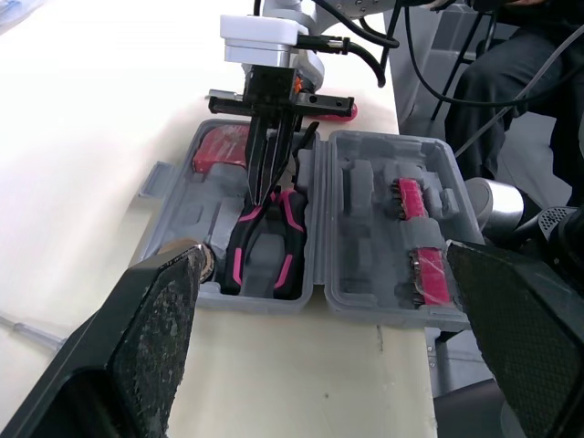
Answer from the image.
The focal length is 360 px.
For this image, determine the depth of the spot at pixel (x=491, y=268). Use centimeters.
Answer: around 8.1 centimeters
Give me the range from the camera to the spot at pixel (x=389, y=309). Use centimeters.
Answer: around 22.6 centimeters
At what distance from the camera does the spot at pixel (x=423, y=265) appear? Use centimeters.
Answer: around 24.9 centimeters
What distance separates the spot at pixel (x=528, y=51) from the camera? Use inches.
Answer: around 35.6 inches
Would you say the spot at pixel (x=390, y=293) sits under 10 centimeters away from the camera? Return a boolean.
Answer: false
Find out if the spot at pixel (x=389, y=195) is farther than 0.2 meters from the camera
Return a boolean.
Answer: true
